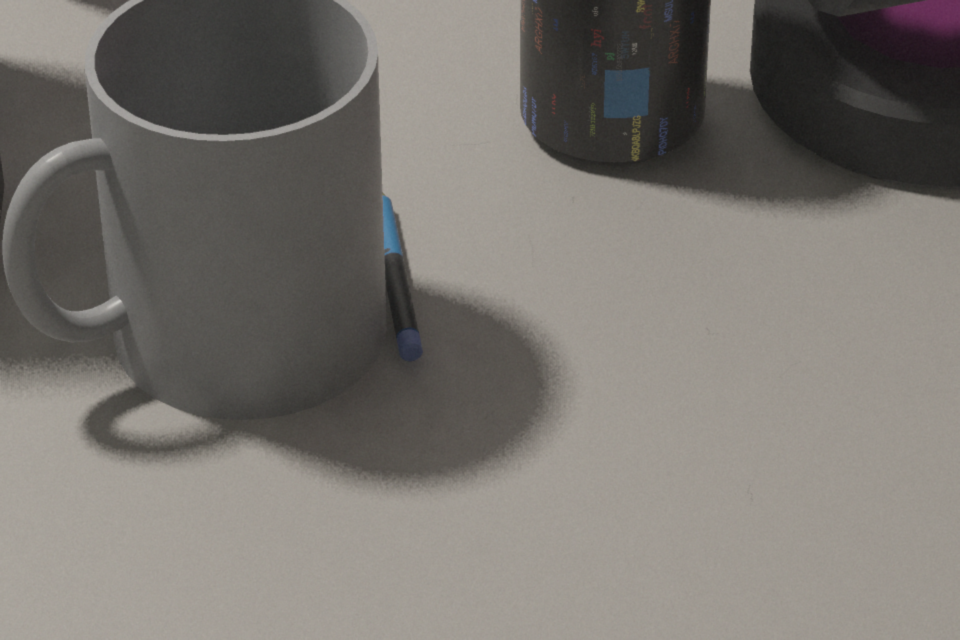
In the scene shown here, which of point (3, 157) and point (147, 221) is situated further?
point (3, 157)

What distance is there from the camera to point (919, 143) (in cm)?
104.7

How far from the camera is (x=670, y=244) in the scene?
1.040 m

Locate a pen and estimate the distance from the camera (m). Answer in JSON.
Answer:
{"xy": [399, 289], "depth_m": 1.009}

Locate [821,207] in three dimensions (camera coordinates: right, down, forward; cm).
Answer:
(12.0, -4.0, 105.5)

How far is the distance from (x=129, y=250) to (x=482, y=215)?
15.6 centimetres

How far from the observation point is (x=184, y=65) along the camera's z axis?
3.223 ft

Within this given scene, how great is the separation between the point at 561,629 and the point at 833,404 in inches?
5.34

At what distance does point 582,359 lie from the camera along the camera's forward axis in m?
0.993

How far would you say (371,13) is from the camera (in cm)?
115.0

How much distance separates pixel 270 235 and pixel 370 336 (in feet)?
0.235

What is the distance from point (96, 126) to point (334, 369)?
11.3 centimetres

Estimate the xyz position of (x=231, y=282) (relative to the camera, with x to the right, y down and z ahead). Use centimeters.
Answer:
(-7.7, -1.2, 93.4)

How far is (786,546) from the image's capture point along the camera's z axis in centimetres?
92.4

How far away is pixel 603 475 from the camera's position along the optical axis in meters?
0.949

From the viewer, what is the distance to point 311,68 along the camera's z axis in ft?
3.220

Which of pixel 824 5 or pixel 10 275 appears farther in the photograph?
pixel 824 5

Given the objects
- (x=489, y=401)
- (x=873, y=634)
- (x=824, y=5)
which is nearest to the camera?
(x=873, y=634)
